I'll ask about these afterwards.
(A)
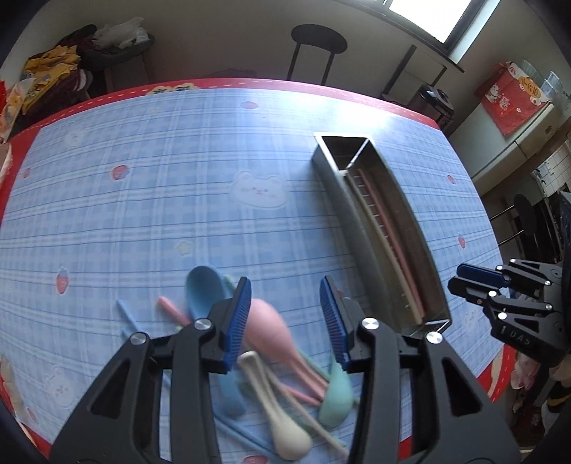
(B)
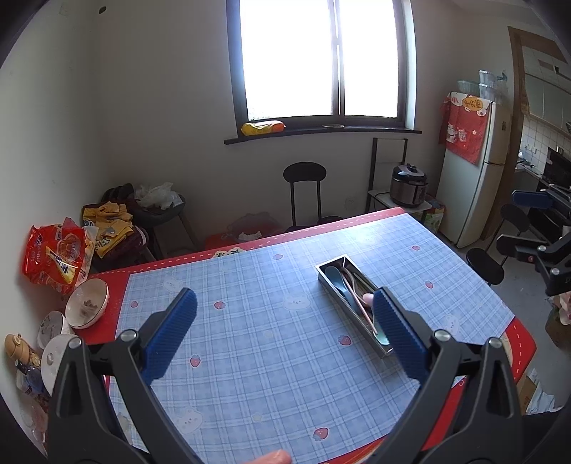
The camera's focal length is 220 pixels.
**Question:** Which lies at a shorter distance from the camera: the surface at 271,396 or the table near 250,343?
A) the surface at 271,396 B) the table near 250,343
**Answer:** A

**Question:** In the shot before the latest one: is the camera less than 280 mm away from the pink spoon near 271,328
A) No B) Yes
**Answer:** B

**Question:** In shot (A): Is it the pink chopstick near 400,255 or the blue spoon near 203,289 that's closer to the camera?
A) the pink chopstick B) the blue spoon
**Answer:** B

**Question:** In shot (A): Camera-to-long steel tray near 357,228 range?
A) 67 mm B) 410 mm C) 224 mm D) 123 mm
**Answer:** C

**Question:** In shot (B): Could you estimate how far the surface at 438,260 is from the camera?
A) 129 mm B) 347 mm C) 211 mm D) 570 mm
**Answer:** D

